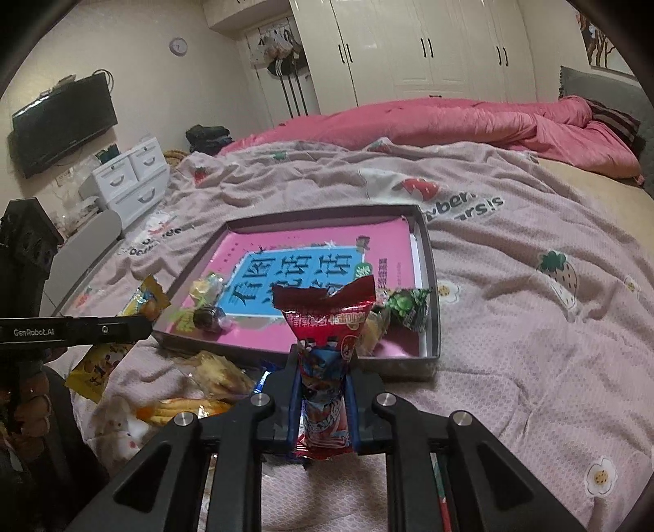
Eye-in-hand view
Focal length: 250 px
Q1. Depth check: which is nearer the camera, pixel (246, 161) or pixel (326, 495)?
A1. pixel (326, 495)

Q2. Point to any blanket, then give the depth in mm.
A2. (531, 327), 158 mm

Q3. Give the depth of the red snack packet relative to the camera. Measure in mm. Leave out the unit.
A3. 92

